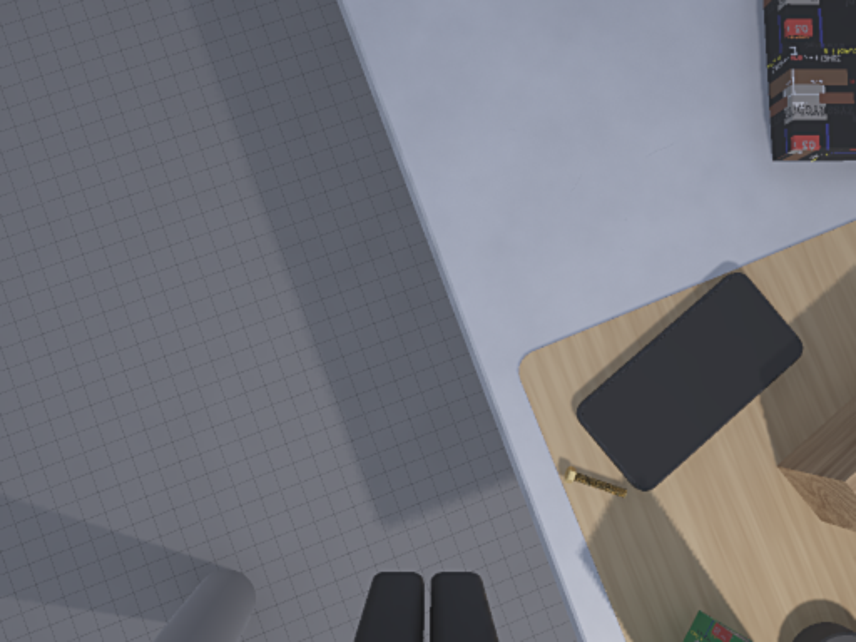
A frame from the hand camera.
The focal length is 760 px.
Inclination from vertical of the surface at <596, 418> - 89°
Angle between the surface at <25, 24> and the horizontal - 0°
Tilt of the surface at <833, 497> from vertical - 0°
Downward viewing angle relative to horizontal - 84°
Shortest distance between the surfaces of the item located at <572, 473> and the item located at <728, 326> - 0.2 inches
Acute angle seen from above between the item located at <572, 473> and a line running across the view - 19°
